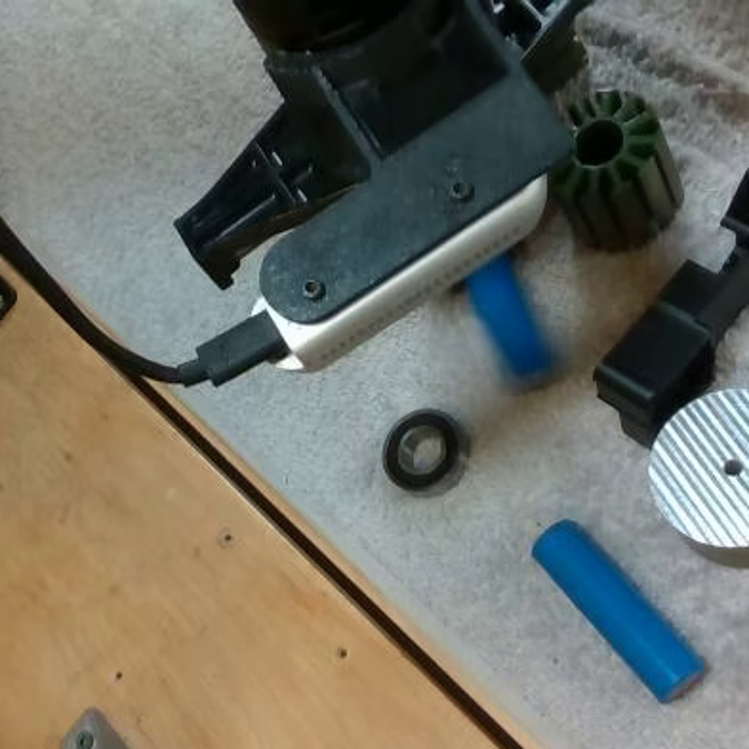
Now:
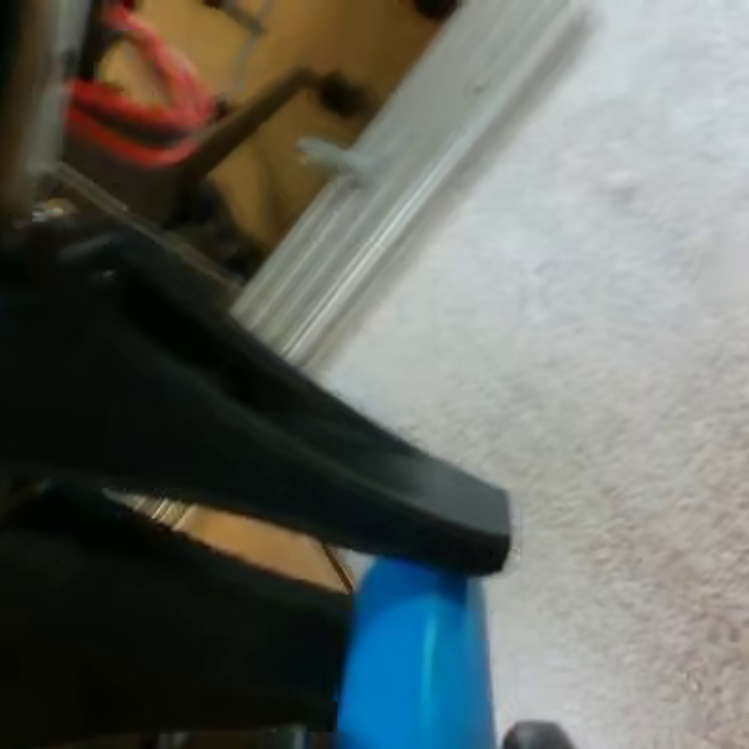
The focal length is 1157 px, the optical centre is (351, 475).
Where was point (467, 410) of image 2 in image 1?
[50, 29]
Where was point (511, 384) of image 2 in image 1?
[88, 0]
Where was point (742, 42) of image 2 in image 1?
out of view
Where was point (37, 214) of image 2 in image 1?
out of view
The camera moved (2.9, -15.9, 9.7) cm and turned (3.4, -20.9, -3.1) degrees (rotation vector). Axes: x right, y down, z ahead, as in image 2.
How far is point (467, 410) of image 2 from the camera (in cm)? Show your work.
Same point in image 1: (50, 29)
Lens distortion: small
With the camera's turn undone = (50, 29) rotated by (-3.4, 20.9, 3.1) degrees = (502, 112)
Disparity in y = 112 − 410 = -298 px
Pixels from centre = 112 − 475 = -363 px
Depth = (focal length × move down − pixels from centre × move ahead) / disparity = (1157 × (-15.9) − (-363) × 9.7) / (-298) = (-18396.3 − (-3521.1)) / (-298) = -14875.2 / (-298) = 49.9 cm
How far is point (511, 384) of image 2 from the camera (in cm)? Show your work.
Same point in image 1: (88, 0)
Lens distortion: small
With the camera's turn undone = (88, 0) rotated by (-3.4, 20.9, 3.1) degrees = (540, 82)
Disparity in y = 82 − 384 = -302 px
Pixels from centre = 82 − 475 = -393 px
Depth = (focal length × move down − pixels from centre × move ahead) / disparity = (1157 × (-15.9) − (-393) × 9.7) / (-302) = (-18396.3 − (-3812.1)) / (-302) = -14584.2 / (-302) = 48.3 cm
